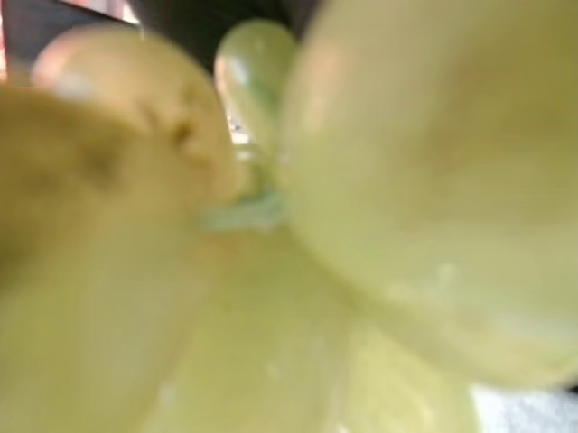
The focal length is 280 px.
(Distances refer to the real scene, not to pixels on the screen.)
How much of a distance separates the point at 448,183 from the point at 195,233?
2.24 inches

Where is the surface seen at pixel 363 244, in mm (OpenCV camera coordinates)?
(16, 3, 68)

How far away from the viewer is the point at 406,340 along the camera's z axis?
2.74 inches

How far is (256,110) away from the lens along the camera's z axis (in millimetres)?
73

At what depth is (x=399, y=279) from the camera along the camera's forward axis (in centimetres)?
6.7

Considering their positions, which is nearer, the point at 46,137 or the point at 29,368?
the point at 29,368

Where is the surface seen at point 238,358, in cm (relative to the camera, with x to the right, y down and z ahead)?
(-1.1, 2.5, 5.6)

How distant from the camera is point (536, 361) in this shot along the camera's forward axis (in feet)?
0.24

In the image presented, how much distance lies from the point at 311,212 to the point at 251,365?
37 mm

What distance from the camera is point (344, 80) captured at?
0.06m

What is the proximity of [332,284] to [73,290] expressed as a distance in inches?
2.11

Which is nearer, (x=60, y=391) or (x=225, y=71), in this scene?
(x=60, y=391)

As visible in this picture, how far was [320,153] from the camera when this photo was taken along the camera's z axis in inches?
2.62

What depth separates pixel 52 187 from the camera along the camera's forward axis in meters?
0.07

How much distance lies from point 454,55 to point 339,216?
0.131 ft

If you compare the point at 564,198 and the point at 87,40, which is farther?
the point at 87,40

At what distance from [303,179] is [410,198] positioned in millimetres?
25

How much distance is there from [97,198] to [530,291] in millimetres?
102

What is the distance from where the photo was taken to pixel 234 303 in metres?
0.06

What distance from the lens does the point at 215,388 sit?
5.5cm

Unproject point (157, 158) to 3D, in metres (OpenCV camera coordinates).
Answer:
(-0.032, -0.017, 0.065)
